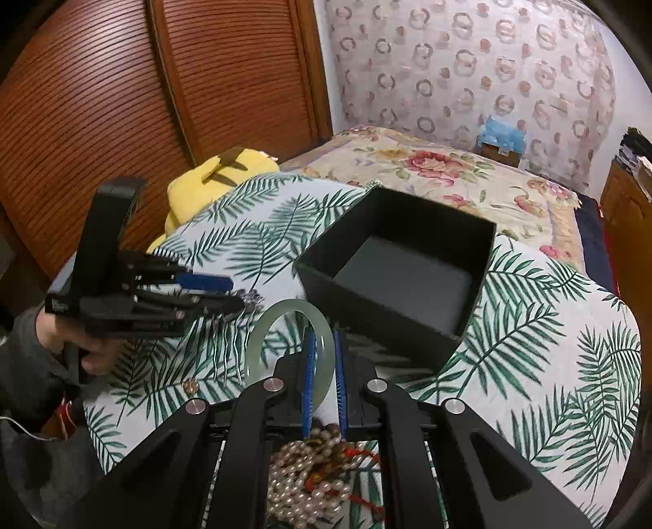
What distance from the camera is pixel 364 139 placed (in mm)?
1155

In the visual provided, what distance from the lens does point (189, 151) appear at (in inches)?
29.17

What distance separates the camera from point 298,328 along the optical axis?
21.2 cm

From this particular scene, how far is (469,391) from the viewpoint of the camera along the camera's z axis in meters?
0.15

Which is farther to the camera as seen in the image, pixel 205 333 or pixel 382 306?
pixel 205 333

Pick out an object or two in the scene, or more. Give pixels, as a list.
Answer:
- bangle (281, 326)

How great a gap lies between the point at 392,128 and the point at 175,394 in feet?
7.35

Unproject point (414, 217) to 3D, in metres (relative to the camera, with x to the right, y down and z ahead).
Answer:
(0.087, -0.056, 0.230)

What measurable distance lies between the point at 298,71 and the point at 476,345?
52.60 inches

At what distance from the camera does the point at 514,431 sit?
0.383 feet

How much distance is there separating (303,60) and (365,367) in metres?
1.38

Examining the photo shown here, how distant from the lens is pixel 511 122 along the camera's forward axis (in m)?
1.18

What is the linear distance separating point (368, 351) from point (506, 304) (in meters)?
0.14

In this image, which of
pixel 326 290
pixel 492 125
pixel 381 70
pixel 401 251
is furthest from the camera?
pixel 381 70

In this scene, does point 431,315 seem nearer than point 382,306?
No

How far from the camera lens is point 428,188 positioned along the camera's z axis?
32.90 inches

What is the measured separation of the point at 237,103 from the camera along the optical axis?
78.8 centimetres

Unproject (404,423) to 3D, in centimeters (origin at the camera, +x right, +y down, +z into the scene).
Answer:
(2.3, 4.3, 6.2)
